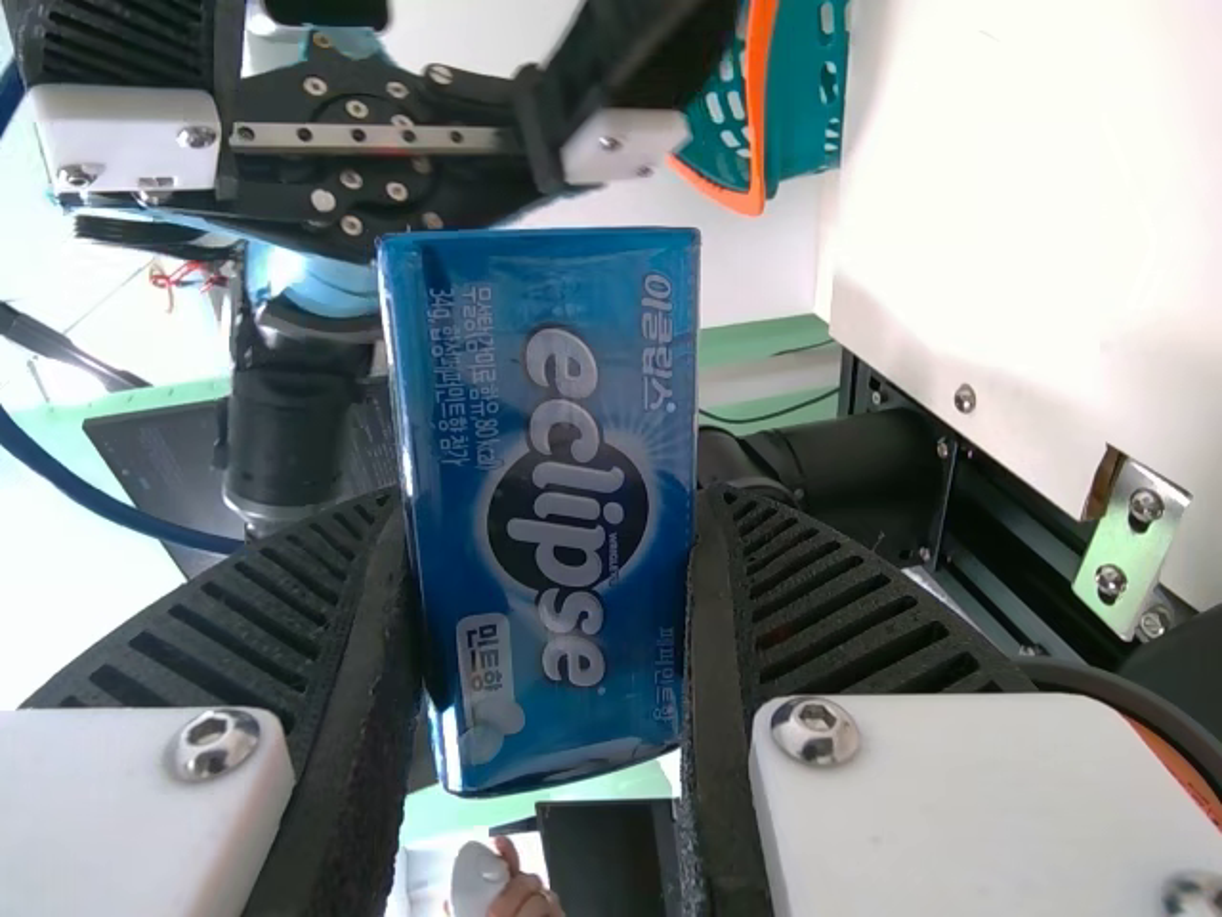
The longest visible dimension of the blue box is 2.9 inches.
The real width of the blue box is roughly 1.4 inches.
The camera depth at the blue box is 3.6 inches.
